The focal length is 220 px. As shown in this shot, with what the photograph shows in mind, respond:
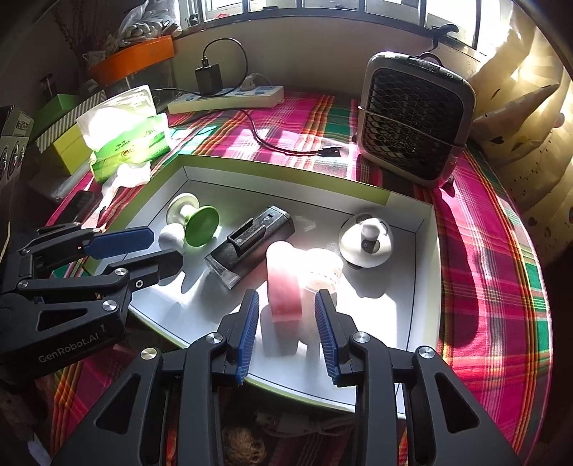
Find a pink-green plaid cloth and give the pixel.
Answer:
[483, 251]

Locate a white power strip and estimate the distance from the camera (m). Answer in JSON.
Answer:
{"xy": [225, 100], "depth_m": 0.348}

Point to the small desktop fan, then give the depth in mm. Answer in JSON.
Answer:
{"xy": [415, 118], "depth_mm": 156}

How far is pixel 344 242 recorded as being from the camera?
152 millimetres

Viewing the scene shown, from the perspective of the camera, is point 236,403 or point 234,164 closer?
point 236,403

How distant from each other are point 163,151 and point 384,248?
0.30 metres

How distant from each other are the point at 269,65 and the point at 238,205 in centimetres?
45.7

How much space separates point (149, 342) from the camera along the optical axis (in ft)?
0.34

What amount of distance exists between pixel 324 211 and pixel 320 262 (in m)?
0.07

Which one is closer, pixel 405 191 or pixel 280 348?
pixel 280 348

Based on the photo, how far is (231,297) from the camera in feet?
0.47

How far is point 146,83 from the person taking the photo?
1.293 feet

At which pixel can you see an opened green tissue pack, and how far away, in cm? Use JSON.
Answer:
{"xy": [125, 132], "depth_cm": 23.9}

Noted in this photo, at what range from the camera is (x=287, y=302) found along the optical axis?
119 mm

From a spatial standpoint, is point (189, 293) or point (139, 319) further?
point (189, 293)

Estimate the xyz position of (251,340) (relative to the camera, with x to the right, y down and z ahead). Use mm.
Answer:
(-15, 45, 92)

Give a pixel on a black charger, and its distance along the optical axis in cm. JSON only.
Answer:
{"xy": [208, 81], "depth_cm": 34.0}

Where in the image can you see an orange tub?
(132, 62)

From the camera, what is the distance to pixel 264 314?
135 mm

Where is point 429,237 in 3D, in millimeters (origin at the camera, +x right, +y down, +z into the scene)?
(105, -2, 136)

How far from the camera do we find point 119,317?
68 mm

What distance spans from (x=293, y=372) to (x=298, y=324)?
0.102ft

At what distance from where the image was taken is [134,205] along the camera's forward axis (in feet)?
0.53
